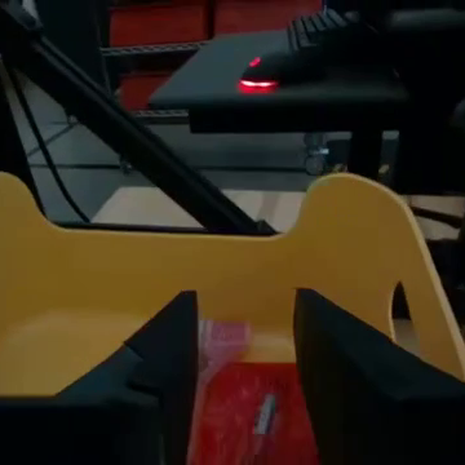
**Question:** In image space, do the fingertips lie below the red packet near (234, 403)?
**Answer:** No.

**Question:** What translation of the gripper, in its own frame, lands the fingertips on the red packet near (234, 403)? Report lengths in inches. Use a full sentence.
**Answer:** The fingertips will meet the red packet near (234, 403) after a gripper-frame move of 0.5 inches right, 4.7 inches down and 3.7 inches forward.

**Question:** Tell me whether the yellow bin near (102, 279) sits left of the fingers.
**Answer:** Yes.

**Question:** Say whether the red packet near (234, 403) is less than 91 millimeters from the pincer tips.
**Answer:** No.

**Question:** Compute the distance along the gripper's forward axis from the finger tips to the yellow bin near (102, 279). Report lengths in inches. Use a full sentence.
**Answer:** The forward distance from the fingertips along the approach axis to the yellow bin near (102, 279) is 6.7 inches.

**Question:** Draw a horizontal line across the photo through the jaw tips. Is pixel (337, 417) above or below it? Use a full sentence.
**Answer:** Pixel (337, 417) appears below the jaw tips in the photo.

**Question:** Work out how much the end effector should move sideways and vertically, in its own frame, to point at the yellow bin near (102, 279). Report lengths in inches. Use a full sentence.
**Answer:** Aligning the claw with the yellow bin near (102, 279) in the gripper's own frame takes 3.0 inches left and 3.1 inches down.

